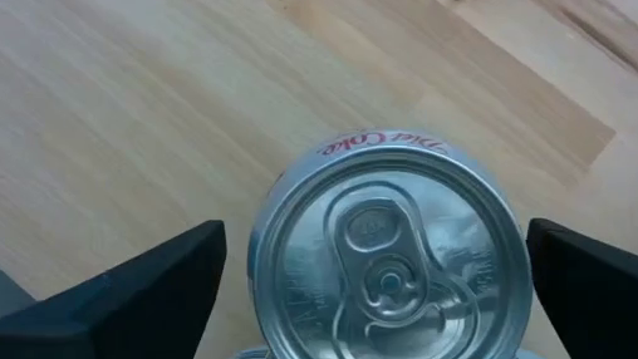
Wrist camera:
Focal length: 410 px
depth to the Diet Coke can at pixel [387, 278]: 3.6 inches
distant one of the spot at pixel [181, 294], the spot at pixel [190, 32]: The spot at pixel [190, 32]
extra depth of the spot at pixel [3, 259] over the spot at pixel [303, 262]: 5.1 inches
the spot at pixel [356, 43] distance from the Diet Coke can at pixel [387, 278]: 7.6 inches
